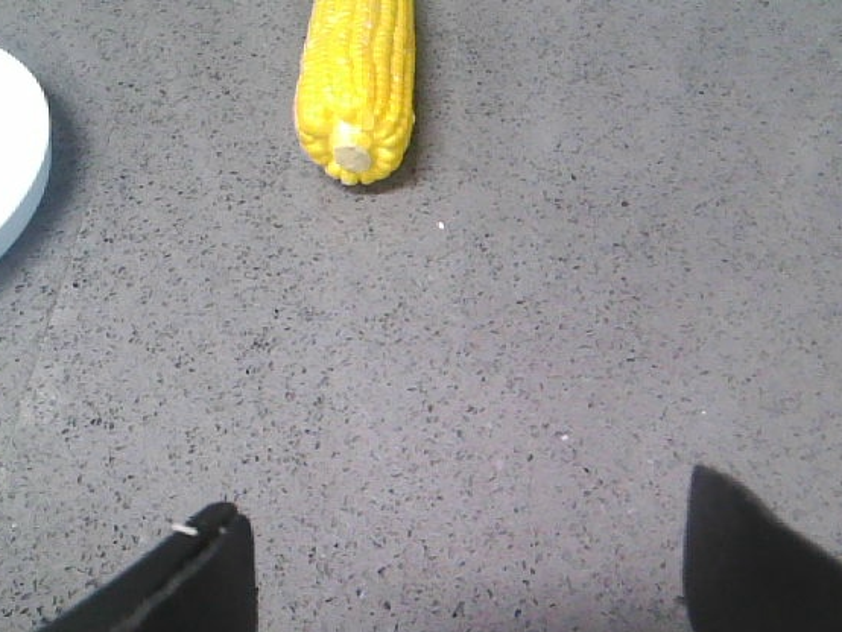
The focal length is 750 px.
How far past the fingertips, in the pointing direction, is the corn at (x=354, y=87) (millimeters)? 226
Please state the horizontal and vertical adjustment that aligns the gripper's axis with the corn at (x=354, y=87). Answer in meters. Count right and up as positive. -0.048, 0.062
